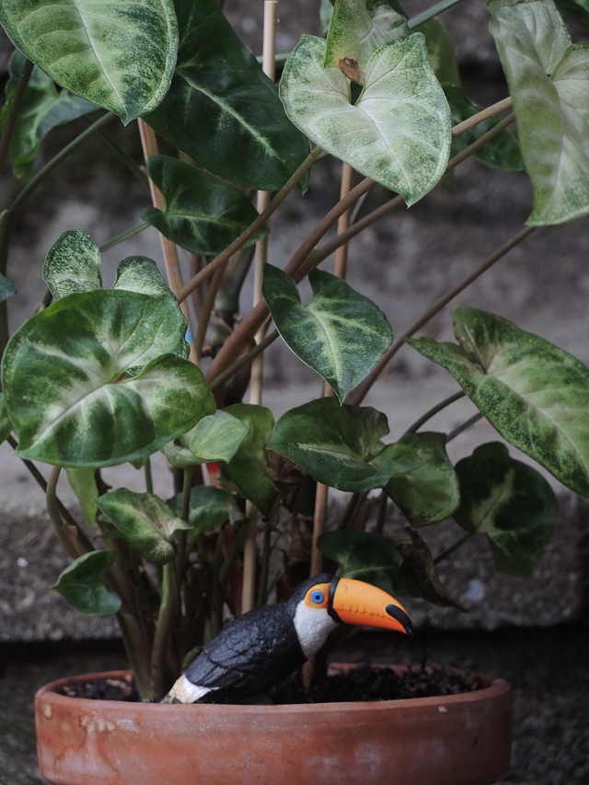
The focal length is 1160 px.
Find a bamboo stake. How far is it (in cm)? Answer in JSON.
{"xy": [165, 243], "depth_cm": 62.4}
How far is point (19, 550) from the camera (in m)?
0.774
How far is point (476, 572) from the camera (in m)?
0.774
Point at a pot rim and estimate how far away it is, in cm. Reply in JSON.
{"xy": [285, 707], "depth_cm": 51.9}
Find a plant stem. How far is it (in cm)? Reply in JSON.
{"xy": [329, 248], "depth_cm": 56.5}
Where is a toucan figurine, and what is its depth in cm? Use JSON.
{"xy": [282, 638], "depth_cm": 54.7}
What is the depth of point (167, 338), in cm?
44.3
